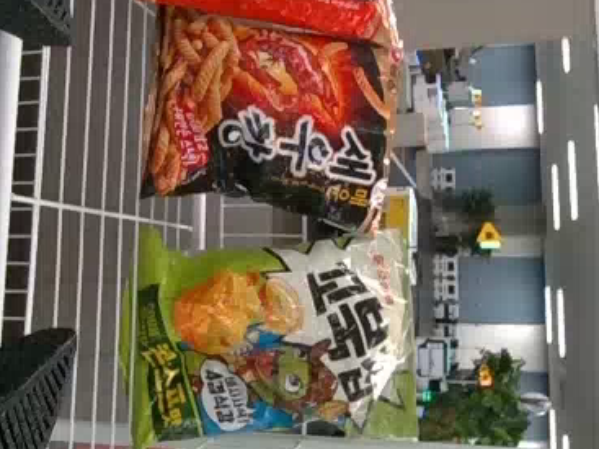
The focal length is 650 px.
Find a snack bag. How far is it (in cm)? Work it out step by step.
Location: (255, 338)
Edge pixels: (121, 342), (410, 325)
Span in the image = √((410 − 121)² + (342 − 325)²) = 289 px
Physical span ≈ 22.5 cm
Distance from the camera = focal length × physical span ÷ span in the image = 650 × 22.5 ÷ 289 = 50.6 cm
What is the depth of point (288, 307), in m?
0.49
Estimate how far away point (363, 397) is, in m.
0.49
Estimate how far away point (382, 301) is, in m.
0.51
